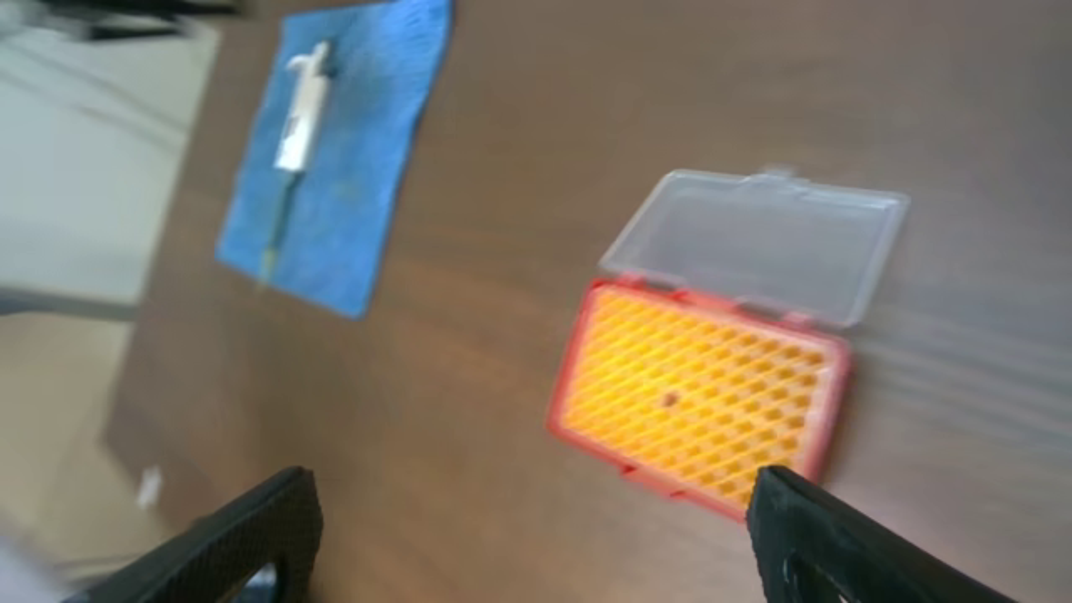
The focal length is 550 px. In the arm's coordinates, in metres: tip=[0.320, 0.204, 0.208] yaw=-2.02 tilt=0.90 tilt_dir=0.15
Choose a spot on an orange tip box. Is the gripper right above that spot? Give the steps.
Orange tip box: at (706, 367)
Where the gripper would land: (763, 450)
Gap right in the picture: about -0.023 m
Gap up in the picture: about 0.037 m
Picture right, in the arm's axes = (cos(yaw), sin(yaw)) = (cos(-2.02), sin(-2.02)) = (-0.434, -0.901)
Picture up, in the arm's axes = (-sin(yaw), cos(yaw)) = (0.901, -0.434)
Move = gap right * picture right + gap up * picture up = -0.023 * (-0.434, -0.901) + 0.037 * (0.901, -0.434) = (0.043, 0.005) m
Goal = tip + move = (0.320, 0.204) + (0.043, 0.005) = (0.363, 0.209) m
Distance to move = sqrt(0.043^2 + 0.005^2) = 0.043 m
Lined up (within 0.02 m)? 0.043 >= 0.02, so no
